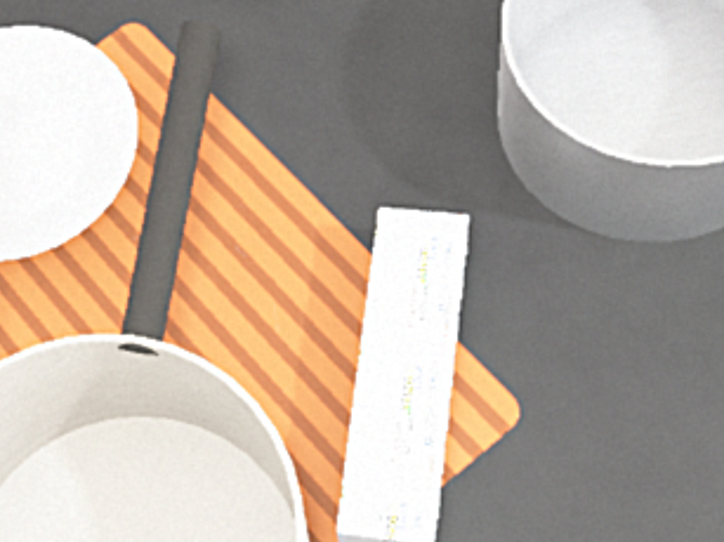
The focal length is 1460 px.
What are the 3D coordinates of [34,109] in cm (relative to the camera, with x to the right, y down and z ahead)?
(-20.2, -10.1, 89.2)

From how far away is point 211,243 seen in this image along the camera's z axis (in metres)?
0.854

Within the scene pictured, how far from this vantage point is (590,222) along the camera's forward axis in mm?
840

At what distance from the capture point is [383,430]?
765mm

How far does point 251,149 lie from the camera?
0.879m

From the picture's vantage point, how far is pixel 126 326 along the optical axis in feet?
2.336

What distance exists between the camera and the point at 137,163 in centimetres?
87.8

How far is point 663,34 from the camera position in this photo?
2.937 ft

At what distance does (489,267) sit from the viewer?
84.3 cm

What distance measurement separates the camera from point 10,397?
73.3cm
